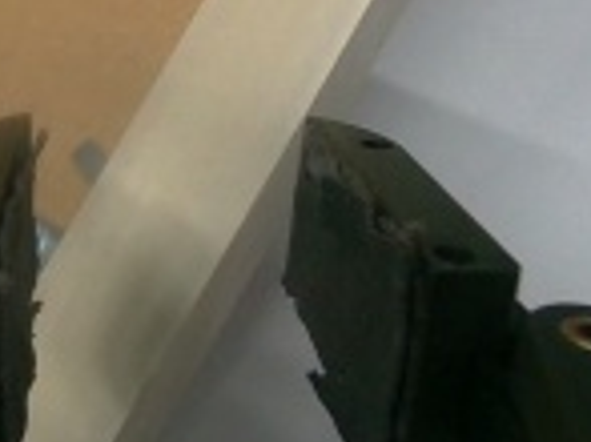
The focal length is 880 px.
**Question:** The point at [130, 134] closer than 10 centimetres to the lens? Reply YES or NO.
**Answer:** NO.

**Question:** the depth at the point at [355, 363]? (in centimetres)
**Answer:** Around 8.8 centimetres.

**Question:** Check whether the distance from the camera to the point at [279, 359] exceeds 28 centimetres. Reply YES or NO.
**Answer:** NO.

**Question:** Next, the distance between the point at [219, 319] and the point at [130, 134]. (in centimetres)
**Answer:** ~3.0 centimetres

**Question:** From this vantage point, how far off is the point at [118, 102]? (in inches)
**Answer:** The camera is 5.2 inches from the point at [118, 102].

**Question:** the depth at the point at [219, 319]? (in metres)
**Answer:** It's about 0.128 metres away.

